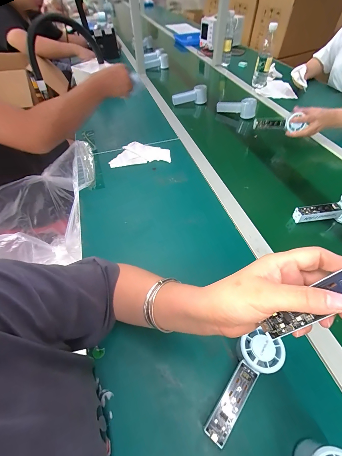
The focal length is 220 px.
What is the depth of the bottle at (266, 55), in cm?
101.0
